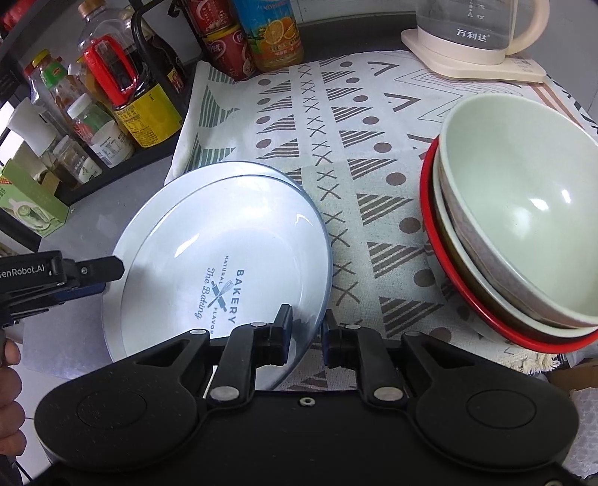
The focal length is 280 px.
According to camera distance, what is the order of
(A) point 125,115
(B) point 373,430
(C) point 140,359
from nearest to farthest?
(B) point 373,430 < (C) point 140,359 < (A) point 125,115

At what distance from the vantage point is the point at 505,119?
0.132 meters

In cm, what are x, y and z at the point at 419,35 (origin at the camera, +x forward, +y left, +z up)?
(28.6, -16.0, 30.0)

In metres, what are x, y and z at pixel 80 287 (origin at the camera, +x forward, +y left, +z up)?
(0.125, 0.136, -0.024)

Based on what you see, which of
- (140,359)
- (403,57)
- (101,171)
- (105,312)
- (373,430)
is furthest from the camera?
(101,171)

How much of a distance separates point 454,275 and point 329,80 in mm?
311

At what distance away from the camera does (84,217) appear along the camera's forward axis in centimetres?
32.6

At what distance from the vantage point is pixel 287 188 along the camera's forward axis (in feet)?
0.587

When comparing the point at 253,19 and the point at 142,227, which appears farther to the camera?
the point at 253,19

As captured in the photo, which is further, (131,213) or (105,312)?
(131,213)

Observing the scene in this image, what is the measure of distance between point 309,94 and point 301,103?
0.020m

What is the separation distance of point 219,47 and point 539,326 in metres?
0.456

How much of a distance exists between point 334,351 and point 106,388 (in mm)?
75

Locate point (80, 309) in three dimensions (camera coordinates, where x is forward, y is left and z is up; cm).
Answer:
(25.2, 27.9, -7.7)

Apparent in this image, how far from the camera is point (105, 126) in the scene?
287 mm

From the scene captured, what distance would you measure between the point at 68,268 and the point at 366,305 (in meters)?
0.195

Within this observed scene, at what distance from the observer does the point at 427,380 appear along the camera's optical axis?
0.061 metres

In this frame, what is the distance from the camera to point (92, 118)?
0.874ft

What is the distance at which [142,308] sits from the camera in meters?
0.183

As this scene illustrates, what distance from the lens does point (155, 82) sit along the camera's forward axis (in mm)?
242

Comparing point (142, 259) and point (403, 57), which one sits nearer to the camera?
point (142, 259)

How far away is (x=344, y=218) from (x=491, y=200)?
116 millimetres

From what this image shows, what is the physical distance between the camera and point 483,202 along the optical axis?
161 mm
